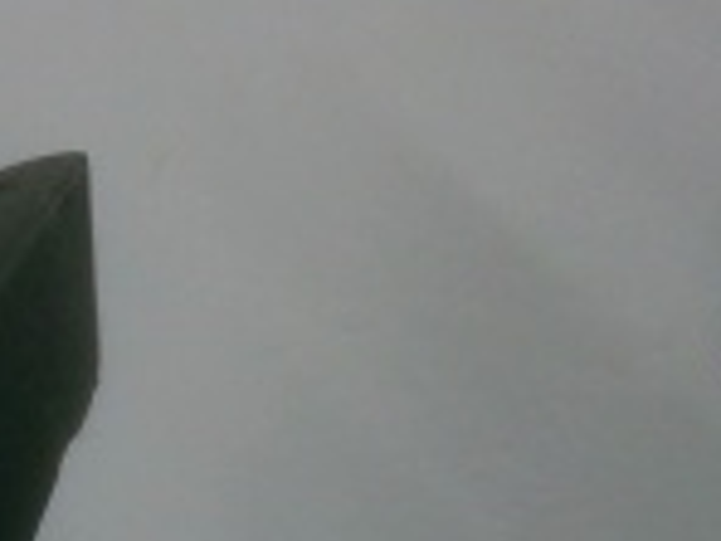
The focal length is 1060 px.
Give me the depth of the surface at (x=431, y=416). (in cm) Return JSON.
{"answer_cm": 19.4}
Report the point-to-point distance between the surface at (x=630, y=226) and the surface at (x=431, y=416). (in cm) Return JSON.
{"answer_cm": 5.3}
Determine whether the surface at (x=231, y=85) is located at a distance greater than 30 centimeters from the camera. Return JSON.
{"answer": false}
